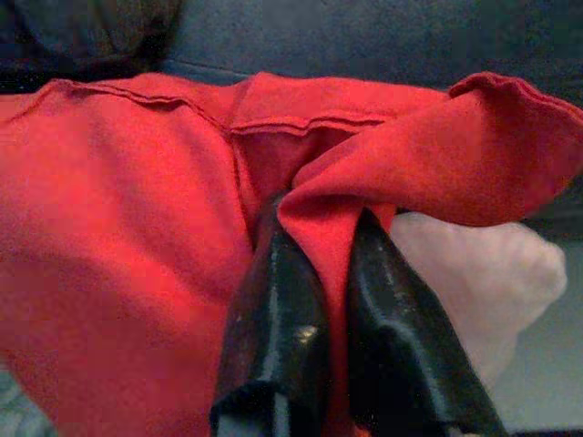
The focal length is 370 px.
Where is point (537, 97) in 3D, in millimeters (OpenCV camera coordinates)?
(42, -20, 62)

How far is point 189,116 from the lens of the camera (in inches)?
4.30

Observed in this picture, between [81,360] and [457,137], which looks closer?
[457,137]

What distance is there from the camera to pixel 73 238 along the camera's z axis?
94mm

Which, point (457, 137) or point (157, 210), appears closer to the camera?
point (457, 137)

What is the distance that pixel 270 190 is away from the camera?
98 millimetres

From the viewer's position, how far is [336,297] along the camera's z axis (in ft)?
0.203

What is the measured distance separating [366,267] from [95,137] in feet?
0.296

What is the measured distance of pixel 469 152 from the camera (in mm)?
67

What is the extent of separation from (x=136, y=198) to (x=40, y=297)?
35mm

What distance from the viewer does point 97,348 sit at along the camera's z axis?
0.303 feet

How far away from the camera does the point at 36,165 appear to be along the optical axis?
0.342 feet

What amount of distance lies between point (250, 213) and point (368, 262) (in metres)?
0.044

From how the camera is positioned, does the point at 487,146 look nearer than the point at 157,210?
Yes

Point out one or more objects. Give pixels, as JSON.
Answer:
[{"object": "pale insert", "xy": [474, 273]}]

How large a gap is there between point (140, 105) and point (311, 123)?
0.060m

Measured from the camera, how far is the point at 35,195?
9.9 cm

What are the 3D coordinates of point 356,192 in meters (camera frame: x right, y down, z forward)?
(0.012, -0.004, 0.067)
